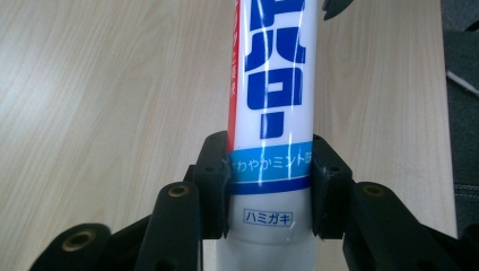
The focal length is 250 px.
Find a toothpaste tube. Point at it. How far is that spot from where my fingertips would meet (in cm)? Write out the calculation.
Where the fingertips would meet: at (260, 151), depth ~ 11.4 cm
Toothpaste tube: at (270, 243), depth ~ 6.6 cm
Forward = object depth - fingertip depth = 6.6 - 11.4 = -4.8 cm
Right of the fingertips ~ -0.1 cm
Down from the fingertips ~ 2.1 cm
Distance = sqrt(forward**2 + right**2 + down**2) = sqrt((-4.8)**2 + (-0.1)**2 + 2.1**2) = 5.2 cm
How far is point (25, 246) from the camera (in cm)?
18.0
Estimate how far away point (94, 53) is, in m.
0.230
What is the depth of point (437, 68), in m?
0.190
